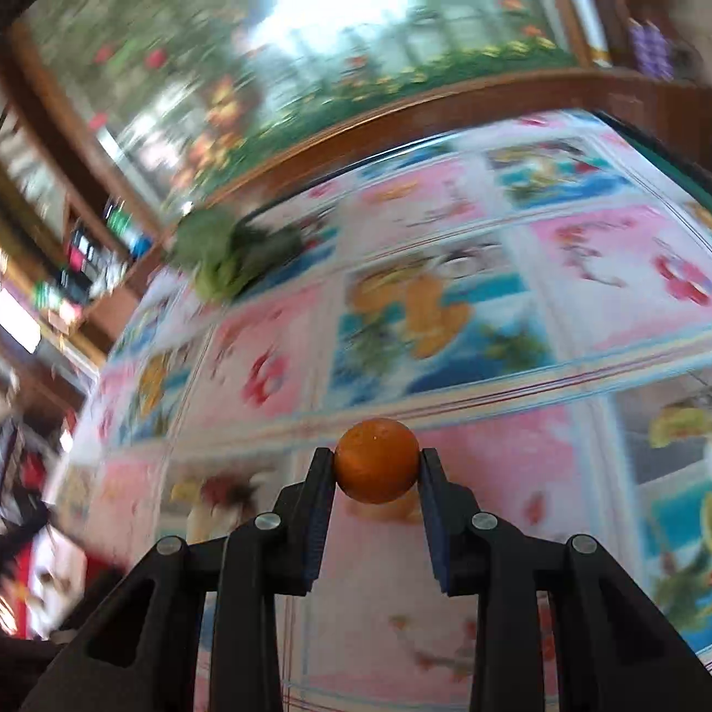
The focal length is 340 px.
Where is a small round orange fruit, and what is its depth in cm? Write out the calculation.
Position in the image: (378, 453)
Endpoints: (376, 418), (376, 504)
Apparent span = 504 - 418 = 86 px
Real span ≈ 3.0 cm
Depth = focal length · real span / apparent span = 340 · 3.0 / 86 = 11.9 cm
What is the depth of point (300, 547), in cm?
7.1
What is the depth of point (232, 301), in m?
0.34
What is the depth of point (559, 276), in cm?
18.0
